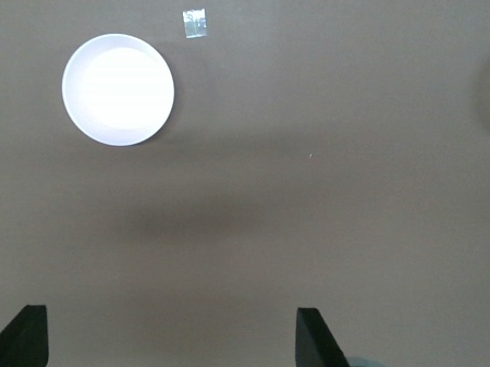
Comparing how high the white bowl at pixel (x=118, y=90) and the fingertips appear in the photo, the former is higher.
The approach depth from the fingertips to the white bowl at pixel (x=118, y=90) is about 33.6 centimeters.
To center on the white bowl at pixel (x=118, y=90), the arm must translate left.
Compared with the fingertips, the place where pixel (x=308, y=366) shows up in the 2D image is lower.
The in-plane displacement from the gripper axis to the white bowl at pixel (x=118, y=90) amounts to 8.6 centimeters left and 10.9 centimeters up.
